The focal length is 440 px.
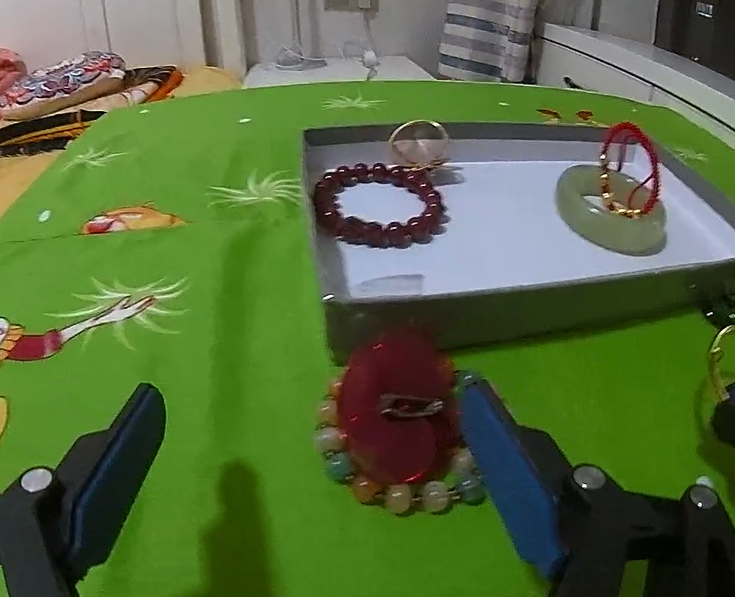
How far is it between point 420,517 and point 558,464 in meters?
0.063

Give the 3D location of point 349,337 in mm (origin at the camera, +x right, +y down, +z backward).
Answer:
(-7, 15, -166)

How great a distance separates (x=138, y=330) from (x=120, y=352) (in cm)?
1.5

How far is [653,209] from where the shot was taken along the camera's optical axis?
24.0cm

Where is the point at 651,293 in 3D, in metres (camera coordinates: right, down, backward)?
(0.138, -0.001, -0.184)

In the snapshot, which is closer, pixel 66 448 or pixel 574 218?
pixel 66 448

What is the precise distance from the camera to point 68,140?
81.3cm

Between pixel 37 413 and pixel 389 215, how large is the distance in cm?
20.8

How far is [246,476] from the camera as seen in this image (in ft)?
0.452

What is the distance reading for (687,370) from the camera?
17.1 centimetres

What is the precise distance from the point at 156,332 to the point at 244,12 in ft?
4.468

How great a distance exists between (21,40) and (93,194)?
1.421 metres

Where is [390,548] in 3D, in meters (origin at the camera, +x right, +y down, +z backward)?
(0.009, 0.077, -0.122)

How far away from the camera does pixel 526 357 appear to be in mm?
179

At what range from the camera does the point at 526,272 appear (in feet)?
0.718

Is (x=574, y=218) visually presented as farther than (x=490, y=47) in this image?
No

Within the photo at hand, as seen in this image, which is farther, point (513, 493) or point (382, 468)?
point (382, 468)

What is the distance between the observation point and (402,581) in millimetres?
114

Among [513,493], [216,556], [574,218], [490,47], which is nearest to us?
[513,493]

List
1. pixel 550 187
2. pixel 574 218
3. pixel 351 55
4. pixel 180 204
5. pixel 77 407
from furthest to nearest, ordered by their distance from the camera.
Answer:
pixel 351 55
pixel 550 187
pixel 180 204
pixel 574 218
pixel 77 407

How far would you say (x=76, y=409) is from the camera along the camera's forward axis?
149mm

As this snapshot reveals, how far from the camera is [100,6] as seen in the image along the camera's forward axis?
3.266 feet
